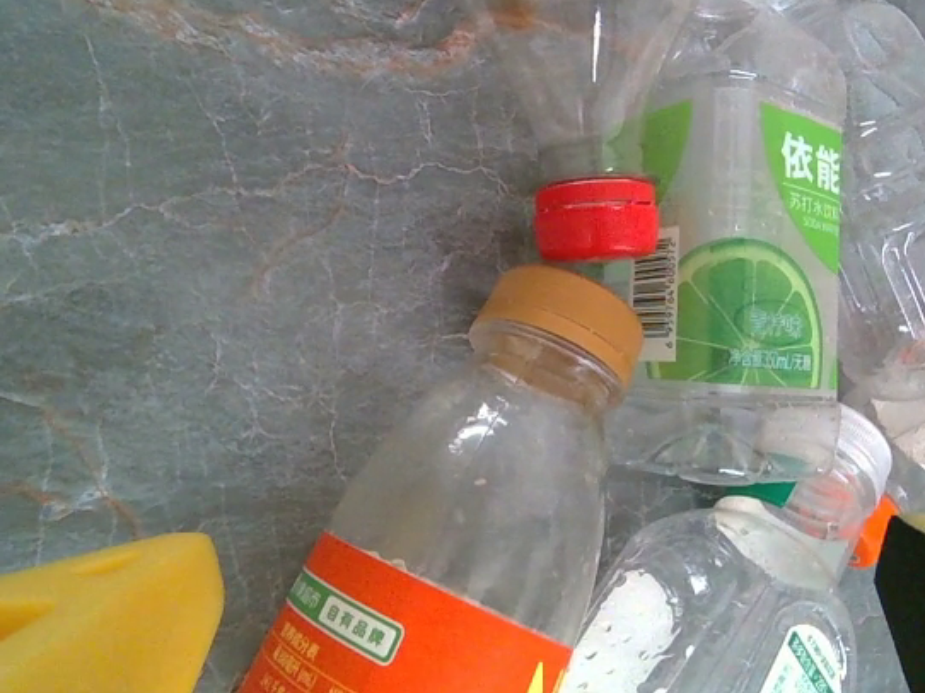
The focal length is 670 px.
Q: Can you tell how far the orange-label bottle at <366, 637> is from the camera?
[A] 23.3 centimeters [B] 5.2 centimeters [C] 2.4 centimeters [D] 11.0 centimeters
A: [D] 11.0 centimeters
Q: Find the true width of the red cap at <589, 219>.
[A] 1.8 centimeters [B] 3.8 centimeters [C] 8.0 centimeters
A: [A] 1.8 centimeters
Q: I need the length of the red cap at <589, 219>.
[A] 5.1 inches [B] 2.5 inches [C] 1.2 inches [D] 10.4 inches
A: [C] 1.2 inches
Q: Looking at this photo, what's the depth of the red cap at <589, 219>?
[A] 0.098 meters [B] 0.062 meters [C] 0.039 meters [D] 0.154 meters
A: [D] 0.154 meters
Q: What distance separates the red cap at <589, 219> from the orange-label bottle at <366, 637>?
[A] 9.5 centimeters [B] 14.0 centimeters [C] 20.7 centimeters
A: [A] 9.5 centimeters
